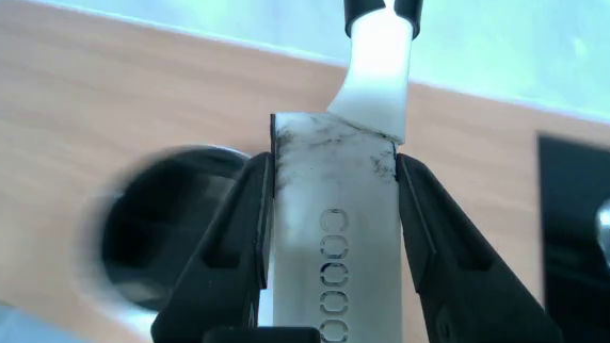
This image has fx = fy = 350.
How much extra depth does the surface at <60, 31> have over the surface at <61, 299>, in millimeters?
428 millimetres
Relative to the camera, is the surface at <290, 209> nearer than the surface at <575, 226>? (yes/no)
Yes
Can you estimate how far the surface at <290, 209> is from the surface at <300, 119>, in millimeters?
34 millimetres
